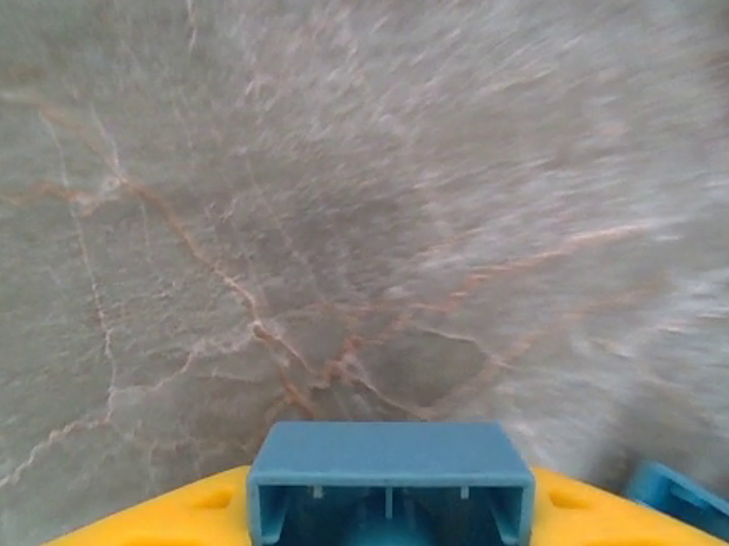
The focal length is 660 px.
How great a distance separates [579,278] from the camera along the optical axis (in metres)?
0.125

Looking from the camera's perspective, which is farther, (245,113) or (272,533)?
(245,113)

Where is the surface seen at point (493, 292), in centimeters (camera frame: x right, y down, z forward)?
(2.4, 0.4, 12.4)

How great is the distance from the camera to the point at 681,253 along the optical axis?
4.96 inches

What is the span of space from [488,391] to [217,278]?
0.179 ft

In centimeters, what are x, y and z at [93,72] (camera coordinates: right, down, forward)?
(-4.9, -3.6, 11.8)

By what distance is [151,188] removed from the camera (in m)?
0.119

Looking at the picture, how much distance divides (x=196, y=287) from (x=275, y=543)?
0.184ft

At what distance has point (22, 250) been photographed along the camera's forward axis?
118mm

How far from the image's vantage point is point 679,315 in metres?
0.126

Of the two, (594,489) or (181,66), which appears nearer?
(594,489)

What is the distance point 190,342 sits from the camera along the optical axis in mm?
121

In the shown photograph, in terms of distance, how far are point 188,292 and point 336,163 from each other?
0.036 m

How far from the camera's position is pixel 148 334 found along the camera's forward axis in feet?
0.394

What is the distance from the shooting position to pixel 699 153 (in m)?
0.126

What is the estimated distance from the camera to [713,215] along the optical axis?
12.6 centimetres

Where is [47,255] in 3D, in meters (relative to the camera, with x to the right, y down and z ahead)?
(-0.056, -0.003, 0.118)

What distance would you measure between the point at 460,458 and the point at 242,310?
56mm

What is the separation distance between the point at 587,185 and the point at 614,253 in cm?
1.4

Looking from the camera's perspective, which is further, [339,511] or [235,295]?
[235,295]

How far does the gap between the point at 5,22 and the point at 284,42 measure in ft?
0.161
